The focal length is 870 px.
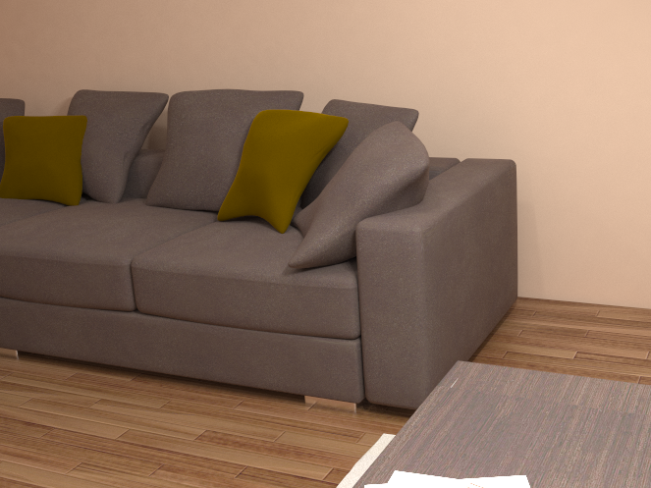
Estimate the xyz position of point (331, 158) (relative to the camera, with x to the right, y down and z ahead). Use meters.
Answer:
(0.03, -0.38, 3.87)

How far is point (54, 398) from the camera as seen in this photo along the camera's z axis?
3.66m

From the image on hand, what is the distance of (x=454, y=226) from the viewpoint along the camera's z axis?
3.25 metres

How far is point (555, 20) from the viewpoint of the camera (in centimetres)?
395

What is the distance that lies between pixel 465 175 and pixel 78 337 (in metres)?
1.82

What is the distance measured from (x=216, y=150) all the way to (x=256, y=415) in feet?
4.51

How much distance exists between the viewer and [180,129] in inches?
170

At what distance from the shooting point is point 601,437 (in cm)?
190

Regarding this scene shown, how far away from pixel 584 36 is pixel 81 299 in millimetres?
2521

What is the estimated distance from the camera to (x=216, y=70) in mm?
4872

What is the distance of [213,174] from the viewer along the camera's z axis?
4157 mm

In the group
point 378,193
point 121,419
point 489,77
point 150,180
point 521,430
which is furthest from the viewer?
point 150,180

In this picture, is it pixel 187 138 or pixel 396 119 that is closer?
pixel 396 119

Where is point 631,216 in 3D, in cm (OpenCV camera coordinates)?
(145, -13, 404)

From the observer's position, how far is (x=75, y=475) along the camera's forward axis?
9.97 feet

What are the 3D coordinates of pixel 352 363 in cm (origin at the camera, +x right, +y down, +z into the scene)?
(10, 44, 323)

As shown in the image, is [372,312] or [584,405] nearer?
[584,405]

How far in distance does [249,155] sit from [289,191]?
0.29m

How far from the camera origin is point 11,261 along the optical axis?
12.8 feet

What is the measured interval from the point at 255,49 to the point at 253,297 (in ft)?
6.13

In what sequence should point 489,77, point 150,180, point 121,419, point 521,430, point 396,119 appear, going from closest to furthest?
point 521,430, point 121,419, point 396,119, point 489,77, point 150,180

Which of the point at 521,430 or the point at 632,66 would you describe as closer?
the point at 521,430

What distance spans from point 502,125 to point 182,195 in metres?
1.60
